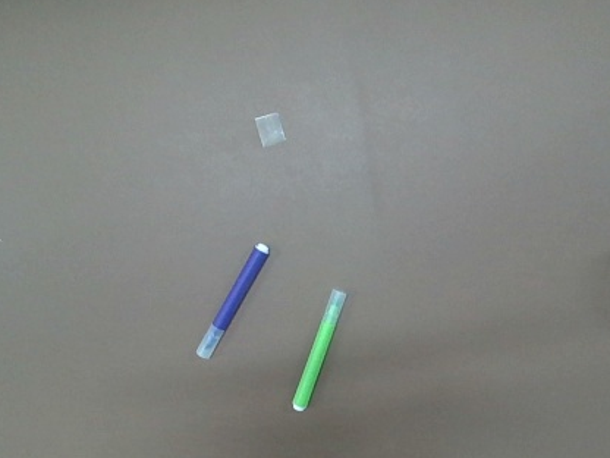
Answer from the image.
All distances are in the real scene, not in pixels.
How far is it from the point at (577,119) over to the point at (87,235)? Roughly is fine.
approx. 50 cm
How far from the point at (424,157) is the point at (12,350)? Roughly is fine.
approx. 47 cm
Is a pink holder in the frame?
no
